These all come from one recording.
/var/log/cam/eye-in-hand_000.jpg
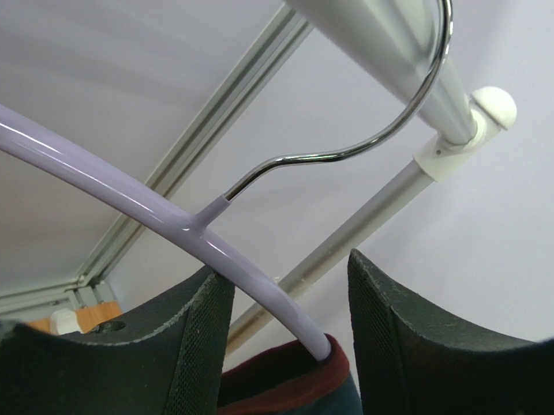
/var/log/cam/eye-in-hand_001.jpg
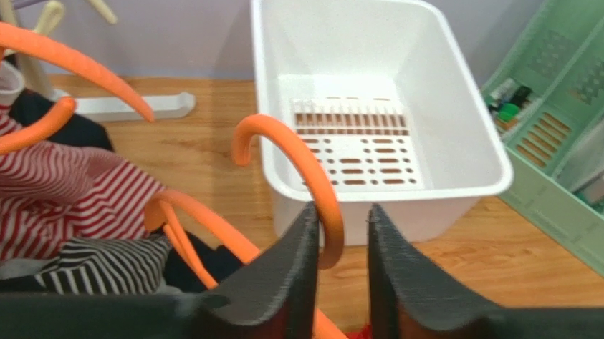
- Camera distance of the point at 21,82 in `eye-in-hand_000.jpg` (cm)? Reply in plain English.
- The point at 21,82 in `eye-in-hand_000.jpg` sits about 33.9 centimetres away.
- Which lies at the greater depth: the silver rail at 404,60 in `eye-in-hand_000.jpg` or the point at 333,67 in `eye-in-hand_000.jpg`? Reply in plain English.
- My answer is the point at 333,67 in `eye-in-hand_000.jpg`.
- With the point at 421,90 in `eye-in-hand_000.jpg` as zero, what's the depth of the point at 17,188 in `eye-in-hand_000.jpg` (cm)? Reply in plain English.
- The point at 17,188 in `eye-in-hand_000.jpg` is farther by 32.6 centimetres.
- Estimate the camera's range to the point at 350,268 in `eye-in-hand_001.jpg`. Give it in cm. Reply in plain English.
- Looks like 59.7 centimetres.
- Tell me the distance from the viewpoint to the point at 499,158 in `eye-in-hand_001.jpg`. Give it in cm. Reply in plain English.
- It's 51.4 centimetres away.
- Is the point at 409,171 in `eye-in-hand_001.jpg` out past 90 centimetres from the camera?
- no
